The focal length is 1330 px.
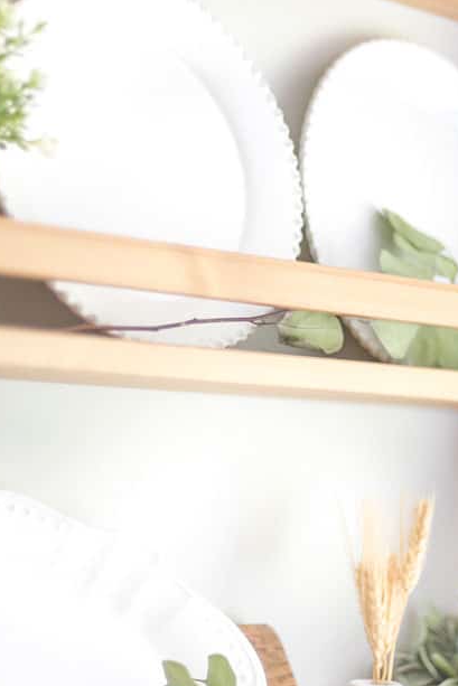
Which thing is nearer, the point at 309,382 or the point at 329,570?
the point at 309,382

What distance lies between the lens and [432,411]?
1.38 m

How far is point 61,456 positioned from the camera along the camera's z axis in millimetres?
1119

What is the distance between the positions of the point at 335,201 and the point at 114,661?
47 centimetres

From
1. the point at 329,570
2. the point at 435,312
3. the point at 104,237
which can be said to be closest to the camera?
the point at 104,237

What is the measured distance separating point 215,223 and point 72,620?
357mm

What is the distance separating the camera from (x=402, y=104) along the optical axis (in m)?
1.33

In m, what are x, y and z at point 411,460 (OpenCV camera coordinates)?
(0.19, 0.12, 1.36)

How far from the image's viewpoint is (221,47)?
1.18 meters

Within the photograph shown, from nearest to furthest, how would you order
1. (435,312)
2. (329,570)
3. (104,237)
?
(104,237), (435,312), (329,570)

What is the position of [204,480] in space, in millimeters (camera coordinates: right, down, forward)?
(-22, 125, 1207)

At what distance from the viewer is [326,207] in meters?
1.24

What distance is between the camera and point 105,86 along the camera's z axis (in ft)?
3.67

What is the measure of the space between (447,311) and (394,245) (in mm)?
188

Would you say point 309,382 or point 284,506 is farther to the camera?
point 284,506

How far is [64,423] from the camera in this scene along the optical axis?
44.3 inches

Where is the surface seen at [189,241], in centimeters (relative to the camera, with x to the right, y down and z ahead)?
(-3, -9, 114)

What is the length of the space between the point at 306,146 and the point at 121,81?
0.19 meters

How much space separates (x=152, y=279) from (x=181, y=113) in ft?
0.92

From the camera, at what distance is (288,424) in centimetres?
127

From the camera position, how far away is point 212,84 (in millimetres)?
1182

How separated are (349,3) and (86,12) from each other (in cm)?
33
